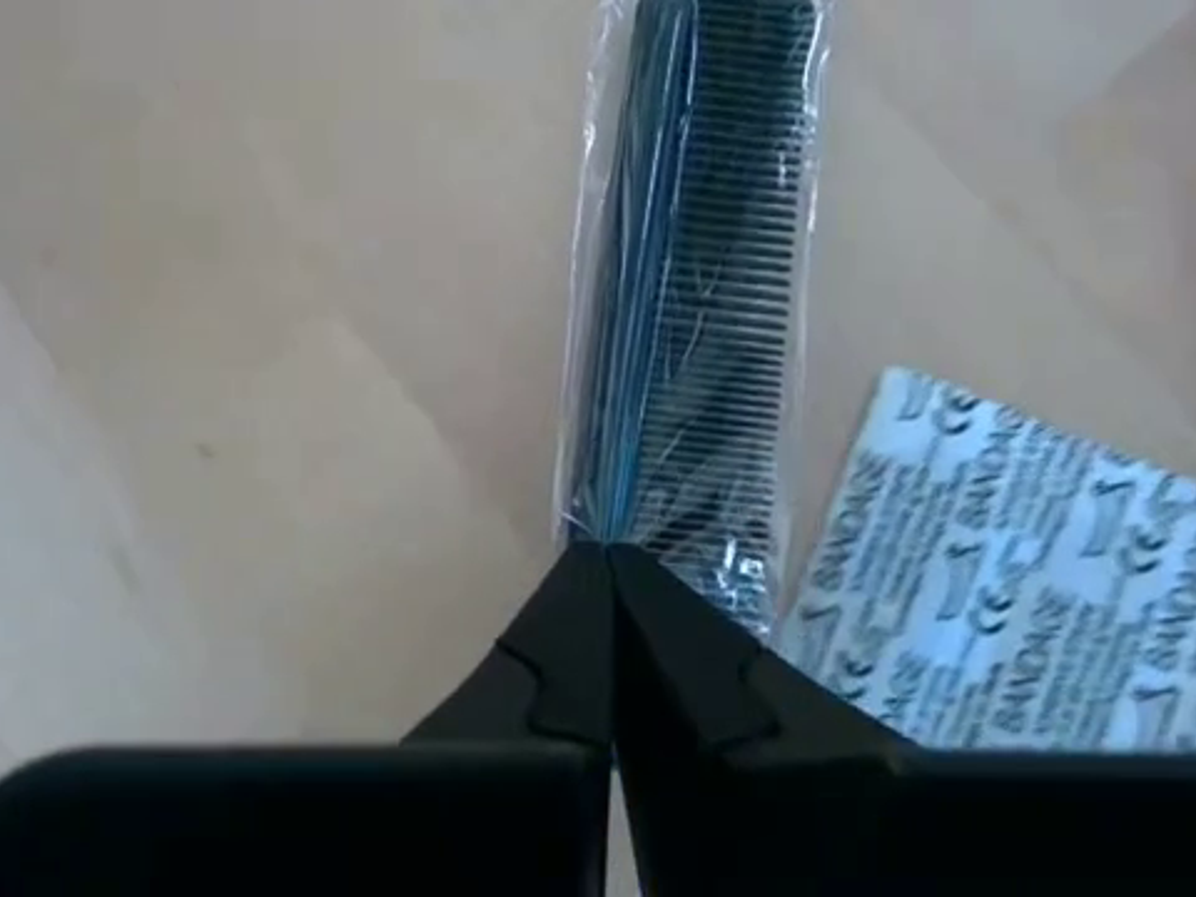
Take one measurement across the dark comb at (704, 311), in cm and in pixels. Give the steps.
Physical span ≈ 3.2 cm
Edge pixels: (592, 301), (793, 319)
Apparent span = √((793 - 592)² + (319 - 301)²) = 202 px
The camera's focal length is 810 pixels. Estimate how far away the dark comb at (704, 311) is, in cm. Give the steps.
Depth = focal length × physical span / apparent span = 810 × 3.2 / 202 = 12.8 cm
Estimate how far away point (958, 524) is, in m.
0.126
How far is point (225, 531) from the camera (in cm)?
13.8
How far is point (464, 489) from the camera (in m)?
0.134
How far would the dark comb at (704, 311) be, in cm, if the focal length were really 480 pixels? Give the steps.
Depth = focal length × physical span / apparent span = 480 × 3.2 / 202 = 7.6 cm
